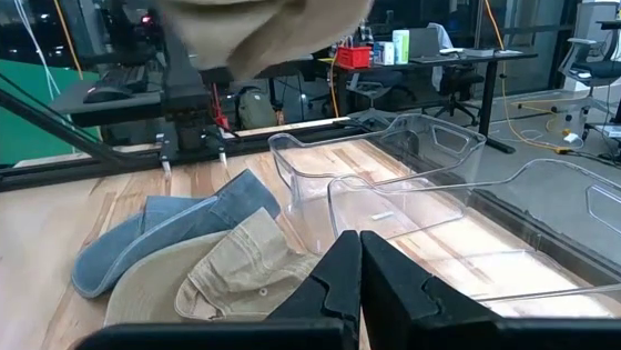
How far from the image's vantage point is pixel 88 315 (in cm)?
35.5

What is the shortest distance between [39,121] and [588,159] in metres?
3.241

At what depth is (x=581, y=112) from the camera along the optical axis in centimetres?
342.6

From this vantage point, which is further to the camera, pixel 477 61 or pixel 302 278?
pixel 477 61

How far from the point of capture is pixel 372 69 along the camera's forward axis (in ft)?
7.786

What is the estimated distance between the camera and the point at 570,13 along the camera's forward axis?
4444mm

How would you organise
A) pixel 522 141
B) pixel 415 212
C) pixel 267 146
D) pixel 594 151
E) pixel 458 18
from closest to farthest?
1. pixel 415 212
2. pixel 267 146
3. pixel 594 151
4. pixel 522 141
5. pixel 458 18

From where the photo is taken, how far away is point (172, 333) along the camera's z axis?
35mm

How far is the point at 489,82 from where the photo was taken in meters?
2.941

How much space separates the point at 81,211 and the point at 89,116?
566 millimetres

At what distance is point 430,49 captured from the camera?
264.8 centimetres

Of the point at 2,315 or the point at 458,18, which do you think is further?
the point at 458,18

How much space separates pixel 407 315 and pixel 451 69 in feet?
12.348

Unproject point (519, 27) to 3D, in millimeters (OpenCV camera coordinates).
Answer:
(2666, -1882, 4446)

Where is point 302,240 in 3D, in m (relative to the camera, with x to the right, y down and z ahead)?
(-0.010, 0.082, 0.451)

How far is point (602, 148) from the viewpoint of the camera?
9.064ft

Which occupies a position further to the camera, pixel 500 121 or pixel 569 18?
pixel 569 18

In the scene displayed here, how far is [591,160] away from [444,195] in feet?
9.366

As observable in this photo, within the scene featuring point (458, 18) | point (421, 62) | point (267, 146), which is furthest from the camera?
point (458, 18)

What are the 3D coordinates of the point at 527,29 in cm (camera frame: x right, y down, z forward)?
(278.1, -186.5, 446.6)

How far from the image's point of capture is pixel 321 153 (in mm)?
750

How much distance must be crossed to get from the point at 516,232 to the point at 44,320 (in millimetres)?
514

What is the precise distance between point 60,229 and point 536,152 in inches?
125.77
